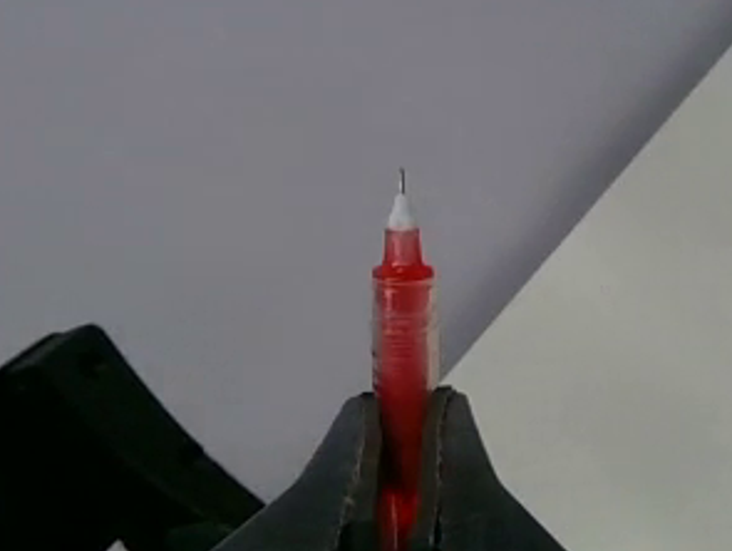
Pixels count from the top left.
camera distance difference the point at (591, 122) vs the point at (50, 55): 12.0 centimetres
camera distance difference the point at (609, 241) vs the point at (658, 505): 13.0 centimetres
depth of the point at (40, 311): 56.0 centimetres
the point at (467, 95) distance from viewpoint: 59.3 centimetres
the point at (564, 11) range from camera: 59.1 centimetres
